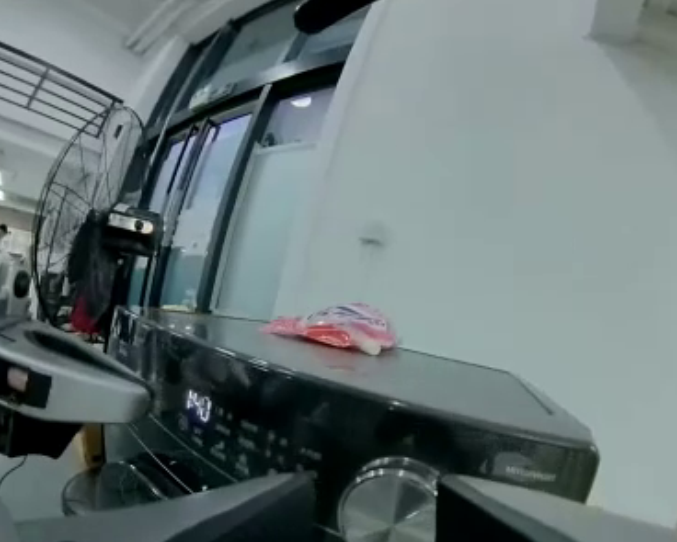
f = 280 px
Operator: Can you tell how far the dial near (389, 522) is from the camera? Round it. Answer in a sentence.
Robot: It's 9 centimeters away.
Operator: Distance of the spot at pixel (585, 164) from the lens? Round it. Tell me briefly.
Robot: Estimated at 78 centimeters.
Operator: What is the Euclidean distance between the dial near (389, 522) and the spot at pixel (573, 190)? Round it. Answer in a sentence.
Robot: It's about 112 centimeters.
